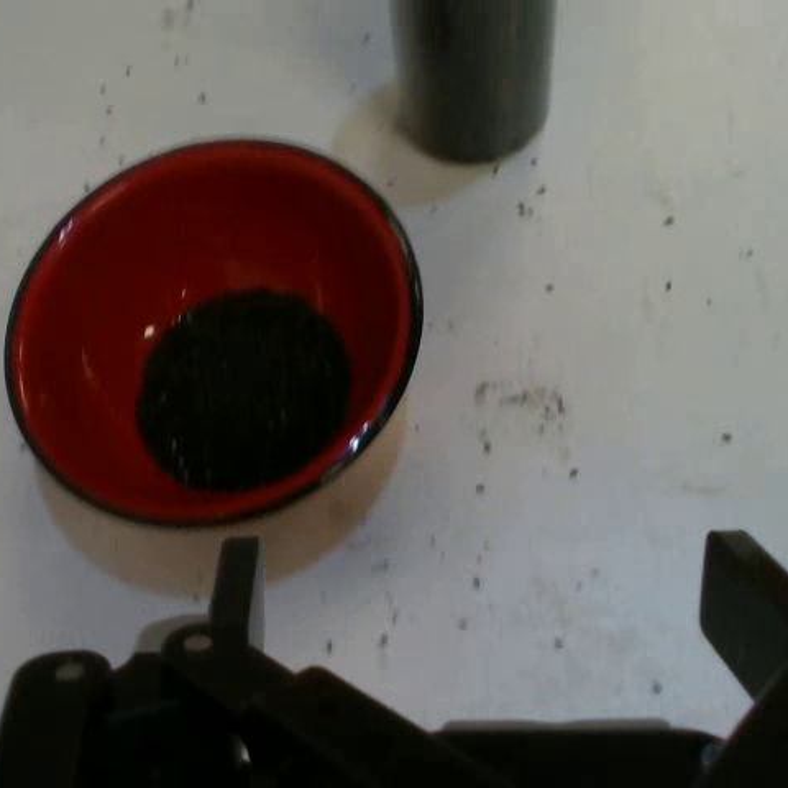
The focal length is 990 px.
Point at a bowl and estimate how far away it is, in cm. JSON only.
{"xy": [215, 329], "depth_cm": 42.3}
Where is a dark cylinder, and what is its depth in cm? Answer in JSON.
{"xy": [471, 74], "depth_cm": 38.7}
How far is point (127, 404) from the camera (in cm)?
41.5
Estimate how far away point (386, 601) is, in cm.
36.7
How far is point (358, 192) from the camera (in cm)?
37.2
